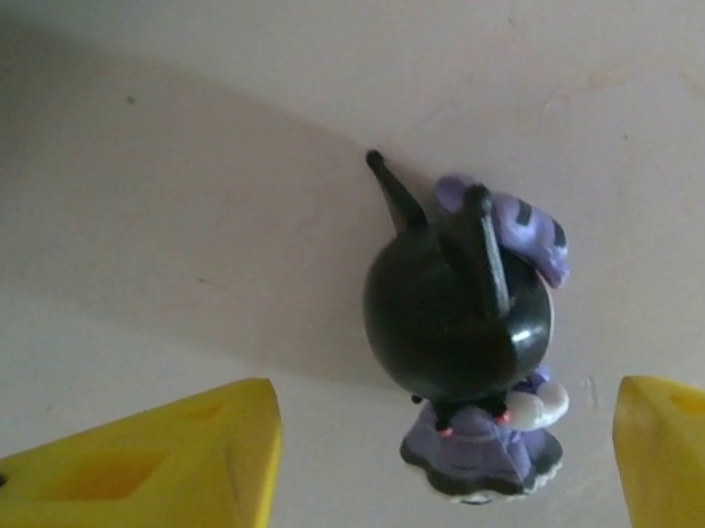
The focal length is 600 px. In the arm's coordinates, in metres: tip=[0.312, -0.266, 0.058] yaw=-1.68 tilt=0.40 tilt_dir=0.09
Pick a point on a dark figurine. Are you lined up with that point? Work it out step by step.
Dark figurine: pixel (457, 300)
Where the gripper would land: (450, 389)
Error right in the image ≈ 0.001 m
Error up in the image ≈ 0.015 m
Image right, in the arm's axes = (cos(yaw), sin(yaw)) = (cos(-1.68), sin(-1.68)) = (-0.109, -0.994)
Image up, in the arm's axes = (-sin(yaw), cos(yaw)) = (0.994, -0.109)
Move = error right · image right + error up · image up = 0.001 · (-0.109, -0.994) + 0.015 · (0.994, -0.109) = (0.015, -0.003) m
Goal = tip + move = (0.312, -0.266) + (0.015, -0.003) = (0.327, -0.269) m
Distance to move = √(0.015² + (-0.003)²) = 0.015 m
Lined up (within 0.02 m)? 0.015 < 0.02, so yes
